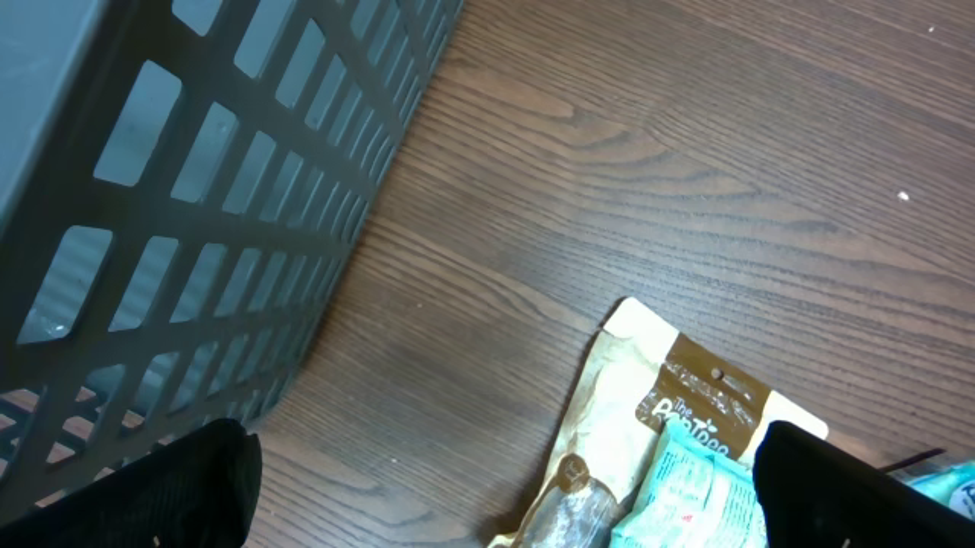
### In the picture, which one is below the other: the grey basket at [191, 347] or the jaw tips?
the jaw tips

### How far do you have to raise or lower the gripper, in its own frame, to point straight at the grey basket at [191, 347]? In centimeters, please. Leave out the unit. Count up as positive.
-2.7

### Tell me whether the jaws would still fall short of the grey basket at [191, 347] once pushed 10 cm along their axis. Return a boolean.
false

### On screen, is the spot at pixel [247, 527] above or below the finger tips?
below

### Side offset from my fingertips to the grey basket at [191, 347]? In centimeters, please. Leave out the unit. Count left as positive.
10.5

